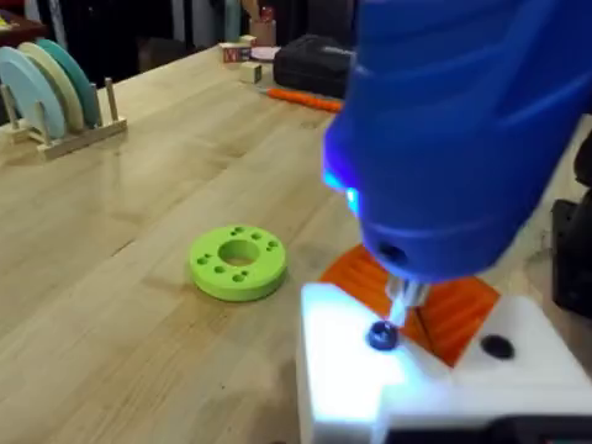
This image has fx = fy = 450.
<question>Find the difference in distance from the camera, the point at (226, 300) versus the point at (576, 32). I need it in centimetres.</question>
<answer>29.5 cm.</answer>
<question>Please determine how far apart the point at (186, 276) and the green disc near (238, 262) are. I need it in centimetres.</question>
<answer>5.0 cm.</answer>
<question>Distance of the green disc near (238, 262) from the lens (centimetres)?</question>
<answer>42.1 cm.</answer>
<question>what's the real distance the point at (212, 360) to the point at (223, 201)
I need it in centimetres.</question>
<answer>21.6 cm.</answer>
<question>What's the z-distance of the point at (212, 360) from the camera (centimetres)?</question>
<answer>33.4 cm.</answer>
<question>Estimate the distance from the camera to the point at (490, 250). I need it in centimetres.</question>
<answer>11.8 cm.</answer>
